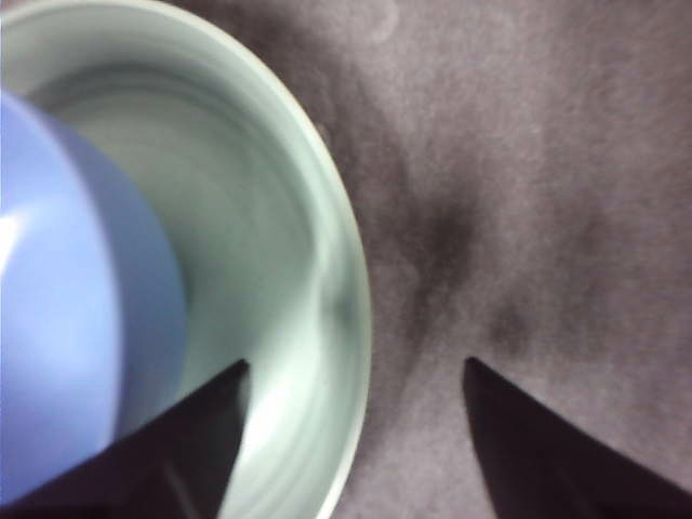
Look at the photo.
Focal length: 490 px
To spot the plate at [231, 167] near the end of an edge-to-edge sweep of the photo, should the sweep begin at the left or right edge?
right
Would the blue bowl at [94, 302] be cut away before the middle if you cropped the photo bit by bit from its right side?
no
